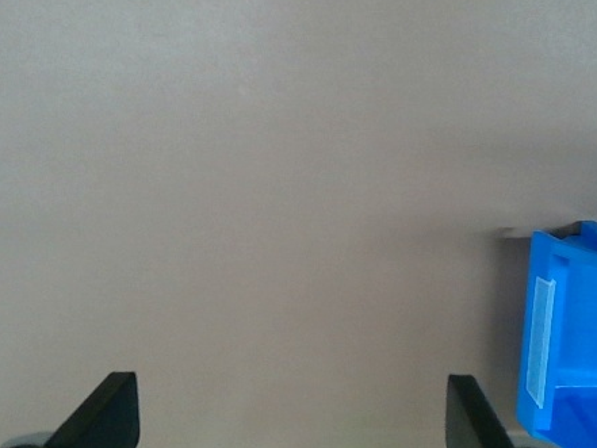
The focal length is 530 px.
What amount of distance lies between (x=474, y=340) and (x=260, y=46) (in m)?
0.44

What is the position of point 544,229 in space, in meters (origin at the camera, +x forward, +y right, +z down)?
(0.608, 0.293, 0.006)

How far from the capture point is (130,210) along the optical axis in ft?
2.11

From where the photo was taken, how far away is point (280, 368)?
2.253 ft

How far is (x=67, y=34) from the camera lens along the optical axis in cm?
59.1

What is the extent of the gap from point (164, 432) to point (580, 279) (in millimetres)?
576

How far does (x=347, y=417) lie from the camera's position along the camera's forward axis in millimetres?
700

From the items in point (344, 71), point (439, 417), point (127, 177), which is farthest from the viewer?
point (439, 417)

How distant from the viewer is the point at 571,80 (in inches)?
22.06

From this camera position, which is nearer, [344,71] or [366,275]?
[344,71]

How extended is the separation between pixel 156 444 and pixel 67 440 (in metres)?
0.68

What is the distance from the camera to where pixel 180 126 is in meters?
0.61

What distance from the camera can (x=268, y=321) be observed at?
66.9 cm

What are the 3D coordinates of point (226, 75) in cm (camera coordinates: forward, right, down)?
(59.0, -8.0, -16.8)

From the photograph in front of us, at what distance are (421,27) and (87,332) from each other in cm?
55.6

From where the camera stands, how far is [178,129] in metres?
0.61

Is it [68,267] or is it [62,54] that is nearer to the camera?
[62,54]
